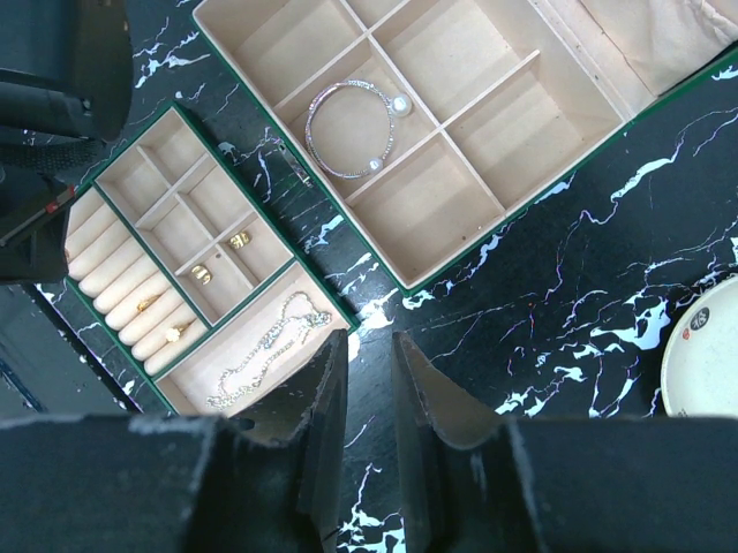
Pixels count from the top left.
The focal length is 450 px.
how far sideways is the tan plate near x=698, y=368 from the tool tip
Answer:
236 millimetres to the right
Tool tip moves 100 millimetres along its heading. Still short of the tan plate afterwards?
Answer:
Nope
